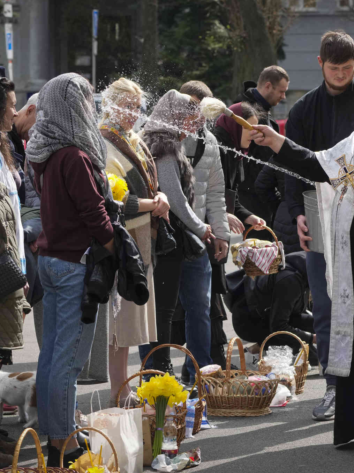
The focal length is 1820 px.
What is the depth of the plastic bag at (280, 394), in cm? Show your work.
Opposite edges: (281, 384), (272, 407)
Actual size ~ 16.3 cm
Size in pixels = sqrt((281 - 272)**2 + (407 - 384)**2) = 25 px
Depth = focal length * actual size / size in pixels = 1820 * 16.3 / 25 = 1186.6 cm
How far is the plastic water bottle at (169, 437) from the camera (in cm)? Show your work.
Opposite edges: (172, 416), (168, 457)
Actual size ~ 21.6 cm
Size in pixels = sqrt((172 - 168)**2 + (457 - 416)**2) = 41 px
Depth = focal length * actual size / size in pixels = 1820 * 21.6 / 41 = 958.8 cm
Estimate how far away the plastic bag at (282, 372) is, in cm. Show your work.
Opposite edges: (288, 346), (293, 395)
Actual size ~ 34.3 cm
Size in pixels = sqrt((293 - 288)**2 + (395 - 346)**2) = 49 px
Depth = focal length * actual size / size in pixels = 1820 * 34.3 / 49 = 1274.0 cm
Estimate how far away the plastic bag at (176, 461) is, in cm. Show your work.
Opposite edges: (151, 466), (200, 457)
Actual size ~ 25.6 cm
Size in pixels = sqrt((200 - 151)**2 + (466 - 457)**2) = 50 px
Depth = focal length * actual size / size in pixels = 1820 * 25.6 / 50 = 931.8 cm
